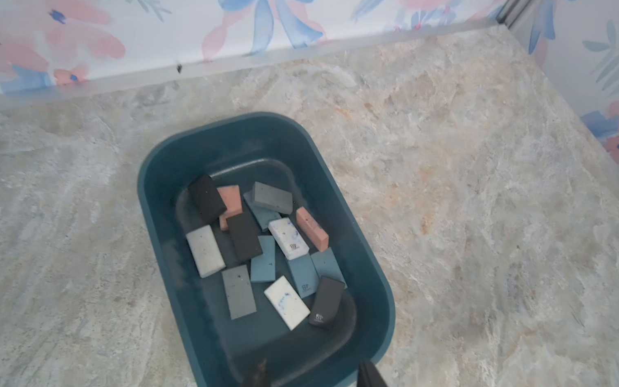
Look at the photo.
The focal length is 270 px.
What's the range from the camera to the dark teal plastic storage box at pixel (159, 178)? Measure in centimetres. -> 26.1 cm.
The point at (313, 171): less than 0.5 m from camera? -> Yep.
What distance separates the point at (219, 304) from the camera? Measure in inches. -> Approximately 10.3 in.
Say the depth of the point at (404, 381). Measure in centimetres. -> Depth: 26.1 cm.
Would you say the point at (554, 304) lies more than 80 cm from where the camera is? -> Nope.
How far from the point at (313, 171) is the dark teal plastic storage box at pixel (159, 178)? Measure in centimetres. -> roughly 14.8 cm
